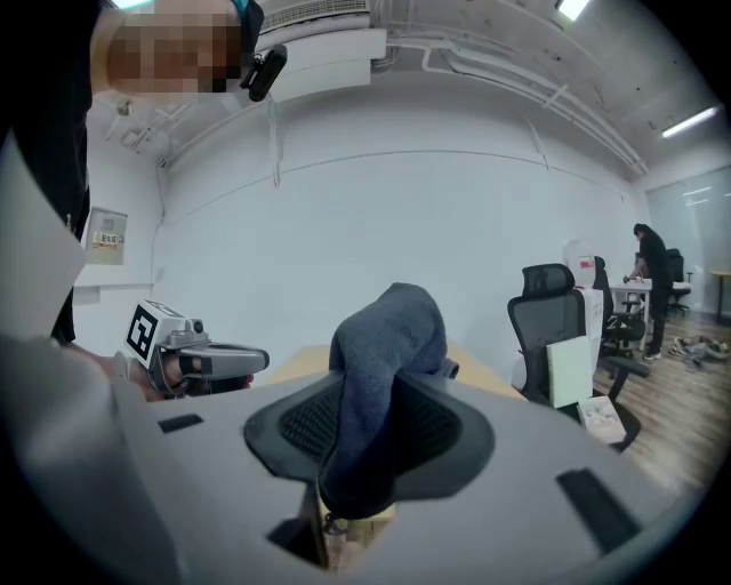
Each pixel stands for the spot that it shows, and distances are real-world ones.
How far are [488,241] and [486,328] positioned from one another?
63.9 cm

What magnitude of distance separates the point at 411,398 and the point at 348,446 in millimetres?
54

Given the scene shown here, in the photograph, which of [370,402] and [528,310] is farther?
[528,310]

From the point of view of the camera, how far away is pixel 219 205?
1.184 metres

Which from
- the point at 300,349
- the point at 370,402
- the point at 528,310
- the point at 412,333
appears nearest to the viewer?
the point at 370,402

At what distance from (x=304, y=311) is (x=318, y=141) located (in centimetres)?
137.0

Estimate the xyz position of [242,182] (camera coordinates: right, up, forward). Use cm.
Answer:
(-110.1, 92.2, 116.0)

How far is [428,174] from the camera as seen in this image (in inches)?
42.99

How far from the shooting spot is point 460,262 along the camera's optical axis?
1.111 m

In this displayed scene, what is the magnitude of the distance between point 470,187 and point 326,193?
1.072m

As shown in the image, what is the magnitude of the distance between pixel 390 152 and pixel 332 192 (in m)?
0.535

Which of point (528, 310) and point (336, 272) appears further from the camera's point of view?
point (336, 272)

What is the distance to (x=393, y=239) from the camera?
1131 millimetres

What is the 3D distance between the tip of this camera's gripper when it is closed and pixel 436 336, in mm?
62

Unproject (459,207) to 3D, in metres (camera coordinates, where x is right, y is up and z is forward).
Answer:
(0.652, 0.582, 1.093)

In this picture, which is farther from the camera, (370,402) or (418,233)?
(418,233)

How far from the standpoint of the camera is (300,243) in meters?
1.163

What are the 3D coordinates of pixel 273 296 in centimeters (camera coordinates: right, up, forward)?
(-70.9, -6.3, 117.9)

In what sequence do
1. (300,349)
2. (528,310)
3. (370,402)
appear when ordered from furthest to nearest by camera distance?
(300,349)
(528,310)
(370,402)

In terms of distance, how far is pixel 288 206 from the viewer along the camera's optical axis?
1.158 m

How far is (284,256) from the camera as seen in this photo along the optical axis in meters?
1.171

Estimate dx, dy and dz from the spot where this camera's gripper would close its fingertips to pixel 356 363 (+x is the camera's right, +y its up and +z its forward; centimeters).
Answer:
(0.0, 0.8, -0.9)

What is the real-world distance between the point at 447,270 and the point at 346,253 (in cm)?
69.8

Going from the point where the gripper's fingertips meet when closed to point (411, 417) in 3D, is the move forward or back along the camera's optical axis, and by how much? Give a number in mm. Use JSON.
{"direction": "back", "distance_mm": 24}

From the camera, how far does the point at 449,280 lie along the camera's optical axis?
3.675 feet

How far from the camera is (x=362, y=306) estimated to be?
1.156m

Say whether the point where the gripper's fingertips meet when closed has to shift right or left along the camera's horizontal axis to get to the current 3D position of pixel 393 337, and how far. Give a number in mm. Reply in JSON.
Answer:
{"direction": "right", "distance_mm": 23}
